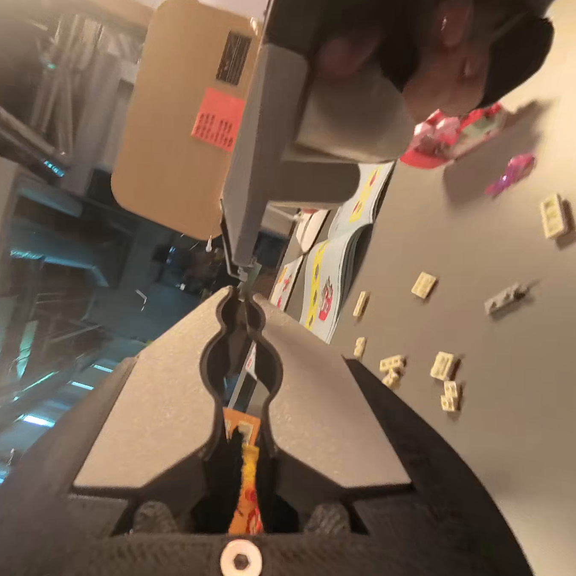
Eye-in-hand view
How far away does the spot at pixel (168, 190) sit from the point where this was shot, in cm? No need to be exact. about 61 centimetres
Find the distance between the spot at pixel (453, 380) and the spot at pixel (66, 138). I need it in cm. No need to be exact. about 416 centimetres
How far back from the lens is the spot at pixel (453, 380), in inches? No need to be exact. about 8 inches
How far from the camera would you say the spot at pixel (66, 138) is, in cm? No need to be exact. about 333 centimetres
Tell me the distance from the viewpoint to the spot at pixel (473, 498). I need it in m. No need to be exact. about 0.06 metres
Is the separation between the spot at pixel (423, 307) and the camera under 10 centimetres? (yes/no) no
